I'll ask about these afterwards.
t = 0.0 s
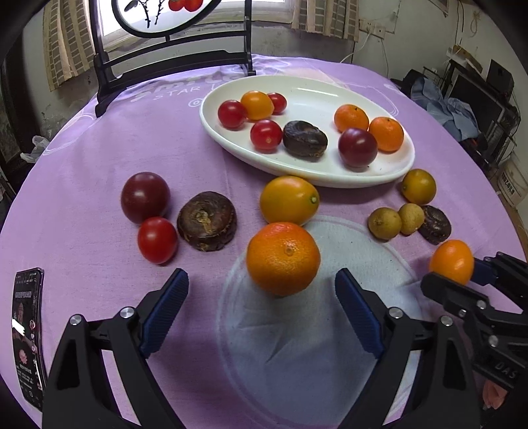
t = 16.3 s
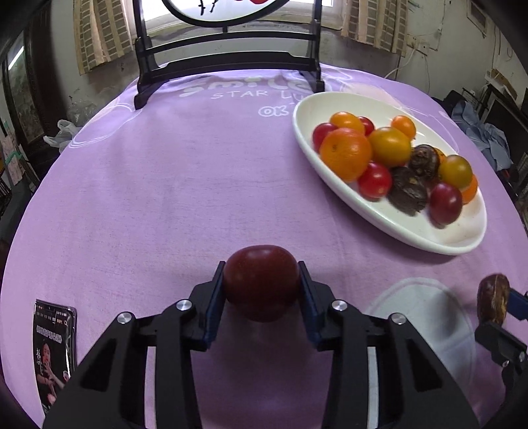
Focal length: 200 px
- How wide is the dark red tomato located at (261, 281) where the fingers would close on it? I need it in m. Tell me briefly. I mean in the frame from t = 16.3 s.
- About 0.040 meters, judging by the image.
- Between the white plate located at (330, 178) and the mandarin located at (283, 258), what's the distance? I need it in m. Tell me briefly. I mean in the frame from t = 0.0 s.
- Looks like 0.066 meters.
